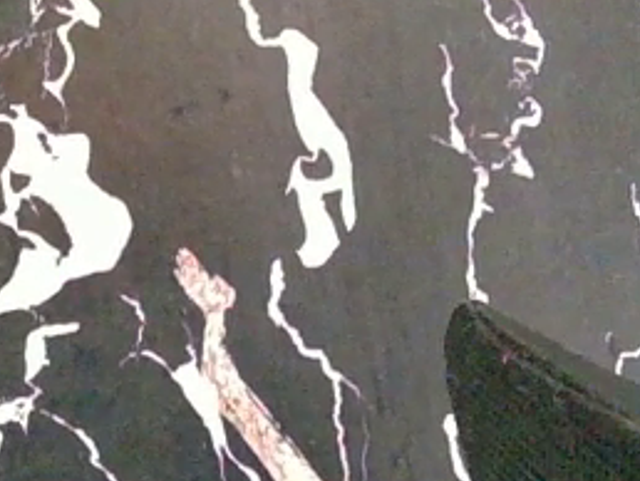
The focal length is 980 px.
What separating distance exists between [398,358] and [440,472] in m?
0.022

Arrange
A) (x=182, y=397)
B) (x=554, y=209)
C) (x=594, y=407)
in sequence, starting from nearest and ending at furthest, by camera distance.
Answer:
1. (x=594, y=407)
2. (x=182, y=397)
3. (x=554, y=209)

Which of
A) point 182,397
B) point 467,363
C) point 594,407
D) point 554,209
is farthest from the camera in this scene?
point 554,209

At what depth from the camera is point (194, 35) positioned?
20.5cm

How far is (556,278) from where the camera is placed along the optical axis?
201mm

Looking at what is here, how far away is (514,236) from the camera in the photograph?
202 millimetres

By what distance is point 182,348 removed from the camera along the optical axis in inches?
7.29

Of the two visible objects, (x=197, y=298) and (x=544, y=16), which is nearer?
(x=197, y=298)

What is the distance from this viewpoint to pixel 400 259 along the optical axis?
19.7 centimetres

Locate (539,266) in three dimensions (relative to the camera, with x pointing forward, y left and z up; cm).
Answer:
(20.1, -4.3, -0.5)

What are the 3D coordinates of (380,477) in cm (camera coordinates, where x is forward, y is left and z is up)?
(18.4, -1.1, -4.3)

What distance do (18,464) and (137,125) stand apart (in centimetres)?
7.1

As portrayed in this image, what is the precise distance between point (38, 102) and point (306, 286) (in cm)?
6.7

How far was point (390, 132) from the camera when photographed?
0.673ft

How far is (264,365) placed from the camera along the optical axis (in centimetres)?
18.7

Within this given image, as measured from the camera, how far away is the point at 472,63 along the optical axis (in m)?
0.213

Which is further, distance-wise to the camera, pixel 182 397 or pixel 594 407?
pixel 182 397

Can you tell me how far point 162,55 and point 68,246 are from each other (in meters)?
0.046

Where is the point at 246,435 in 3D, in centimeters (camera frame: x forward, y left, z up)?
(18.2, 1.4, -3.6)

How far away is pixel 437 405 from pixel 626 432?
0.302ft

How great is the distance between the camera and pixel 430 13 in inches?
8.46

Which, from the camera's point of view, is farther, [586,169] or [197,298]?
[586,169]

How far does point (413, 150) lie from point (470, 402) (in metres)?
0.072
